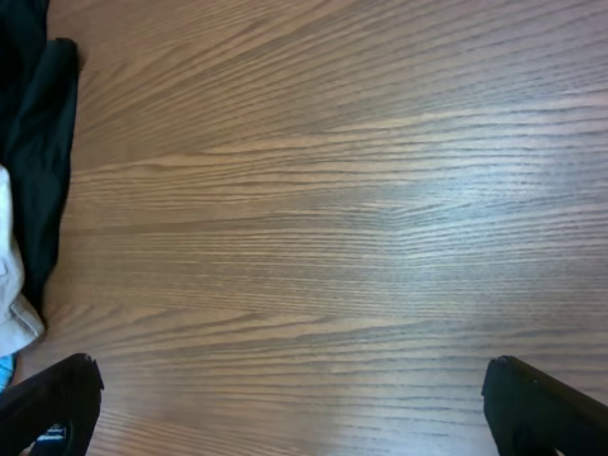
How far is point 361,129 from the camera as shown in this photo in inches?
13.84

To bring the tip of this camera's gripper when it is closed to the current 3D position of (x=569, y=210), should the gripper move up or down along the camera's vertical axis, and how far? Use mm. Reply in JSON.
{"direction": "up", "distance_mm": 46}

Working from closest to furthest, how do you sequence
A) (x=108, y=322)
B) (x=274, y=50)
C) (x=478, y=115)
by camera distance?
(x=478, y=115) → (x=274, y=50) → (x=108, y=322)

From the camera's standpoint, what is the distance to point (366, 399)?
34.1 cm

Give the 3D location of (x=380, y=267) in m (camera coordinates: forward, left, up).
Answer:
(0.340, -0.063, -0.033)

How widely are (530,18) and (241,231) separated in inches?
11.46

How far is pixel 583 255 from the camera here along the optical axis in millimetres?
282

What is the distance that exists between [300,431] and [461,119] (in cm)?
29.5

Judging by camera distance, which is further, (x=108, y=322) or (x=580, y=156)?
(x=108, y=322)

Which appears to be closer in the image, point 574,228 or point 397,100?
point 574,228

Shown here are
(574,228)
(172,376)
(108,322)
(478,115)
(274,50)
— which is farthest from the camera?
(108,322)

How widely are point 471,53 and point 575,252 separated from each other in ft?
0.539

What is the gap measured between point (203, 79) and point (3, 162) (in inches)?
11.49

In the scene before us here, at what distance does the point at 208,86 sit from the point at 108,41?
0.174 meters

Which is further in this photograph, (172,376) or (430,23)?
(172,376)

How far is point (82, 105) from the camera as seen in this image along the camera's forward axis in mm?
503

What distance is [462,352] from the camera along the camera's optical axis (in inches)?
12.27

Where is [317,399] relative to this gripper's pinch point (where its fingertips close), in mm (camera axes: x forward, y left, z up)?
(265, -14, -116)

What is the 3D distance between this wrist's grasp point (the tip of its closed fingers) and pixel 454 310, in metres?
0.251

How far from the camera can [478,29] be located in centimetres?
31.6

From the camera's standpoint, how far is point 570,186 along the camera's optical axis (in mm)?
287

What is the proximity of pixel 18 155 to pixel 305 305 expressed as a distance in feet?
1.361

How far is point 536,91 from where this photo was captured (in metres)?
0.298

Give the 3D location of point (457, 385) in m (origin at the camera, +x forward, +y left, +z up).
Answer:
(0.313, -0.116, -0.119)

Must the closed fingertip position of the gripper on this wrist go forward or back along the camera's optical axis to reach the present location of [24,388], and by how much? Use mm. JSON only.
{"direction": "back", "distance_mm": 24}

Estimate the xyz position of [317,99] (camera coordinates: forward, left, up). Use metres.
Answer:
(0.370, -0.012, 0.116)

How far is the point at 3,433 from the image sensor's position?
6.3 centimetres
